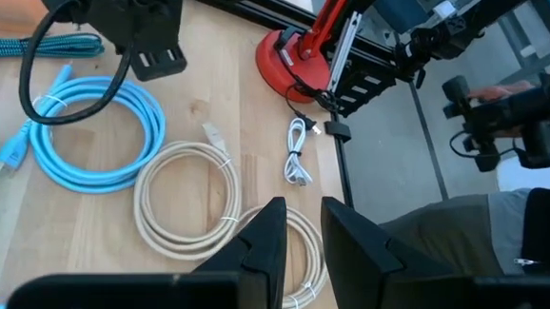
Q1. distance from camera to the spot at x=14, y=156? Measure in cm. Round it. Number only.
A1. 30

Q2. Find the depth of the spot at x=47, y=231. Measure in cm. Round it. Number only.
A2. 30

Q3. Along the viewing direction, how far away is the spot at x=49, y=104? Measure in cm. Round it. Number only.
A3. 33

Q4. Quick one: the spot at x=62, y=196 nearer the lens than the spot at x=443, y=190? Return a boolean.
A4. True

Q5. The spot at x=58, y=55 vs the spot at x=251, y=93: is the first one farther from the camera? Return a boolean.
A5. False

